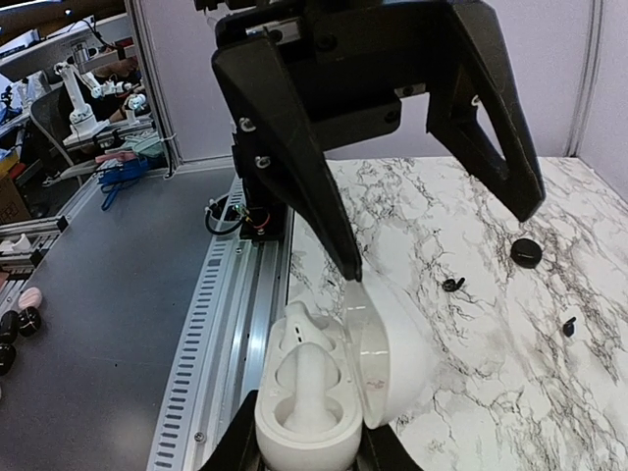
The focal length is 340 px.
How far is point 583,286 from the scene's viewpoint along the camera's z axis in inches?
14.20

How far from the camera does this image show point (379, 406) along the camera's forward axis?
0.06m

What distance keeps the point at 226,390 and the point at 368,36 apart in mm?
334

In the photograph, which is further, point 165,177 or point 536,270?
point 165,177

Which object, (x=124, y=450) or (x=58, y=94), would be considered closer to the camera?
(x=124, y=450)

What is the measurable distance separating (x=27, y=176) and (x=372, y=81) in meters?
3.58

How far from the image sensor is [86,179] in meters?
1.15

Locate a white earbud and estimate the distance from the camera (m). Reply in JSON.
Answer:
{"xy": [306, 333], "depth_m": 0.094}

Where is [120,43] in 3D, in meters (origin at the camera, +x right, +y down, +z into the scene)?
(-0.456, -0.466, 0.656)

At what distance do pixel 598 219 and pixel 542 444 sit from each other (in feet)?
1.51

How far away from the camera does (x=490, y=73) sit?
89mm

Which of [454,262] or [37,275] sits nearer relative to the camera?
[454,262]

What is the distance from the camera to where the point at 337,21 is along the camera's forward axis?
9.9 centimetres

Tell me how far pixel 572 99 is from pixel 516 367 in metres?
0.74

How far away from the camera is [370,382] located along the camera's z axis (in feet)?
0.23

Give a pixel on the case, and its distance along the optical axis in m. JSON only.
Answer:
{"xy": [314, 413], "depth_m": 0.065}

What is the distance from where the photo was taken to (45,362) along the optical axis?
0.35 meters

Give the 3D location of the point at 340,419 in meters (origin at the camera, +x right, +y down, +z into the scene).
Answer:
(0.008, 0.041, 0.066)

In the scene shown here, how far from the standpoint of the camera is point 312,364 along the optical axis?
7.9 cm
